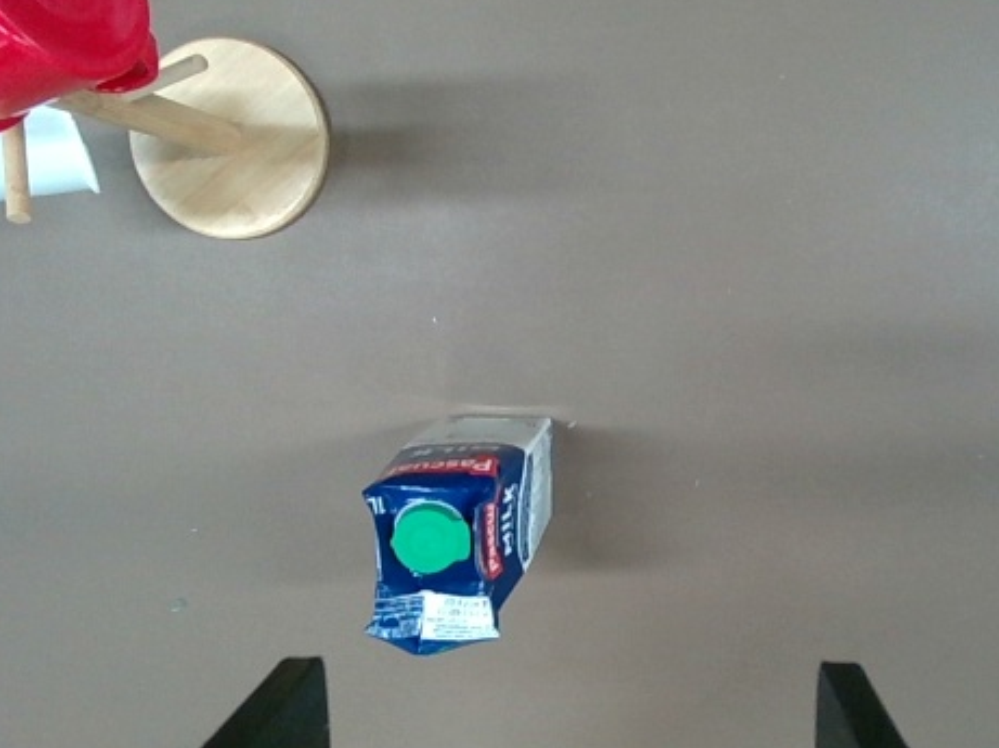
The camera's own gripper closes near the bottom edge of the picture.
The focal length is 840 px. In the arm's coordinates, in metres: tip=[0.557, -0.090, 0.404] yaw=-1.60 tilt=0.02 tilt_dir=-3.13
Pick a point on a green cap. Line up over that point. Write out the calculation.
Green cap: at (432, 536)
Where the gripper would land: (609, 419)
Gap right in the picture ~ -0.077 m
Gap up in the picture ~ -0.025 m
Picture right, in the arm's axes = (cos(yaw), sin(yaw)) = (cos(-1.60), sin(-1.60)) = (-0.029, -1.000)
Picture up, in the arm's axes = (-sin(yaw), cos(yaw)) = (1.000, -0.029)
Move = gap right * picture right + gap up * picture up = -0.077 * (-0.029, -1.000) + (-0.025) * (1.000, -0.029) = (-0.023, 0.078) m
Target = tip + move = (0.557, -0.090) + (-0.023, 0.078) = (0.534, -0.012) m
Length of the move = sqrt((-0.023)**2 + 0.078**2) = 0.081 m
Lined up before the move (within 0.02 m)? 0.081 >= 0.02, so no
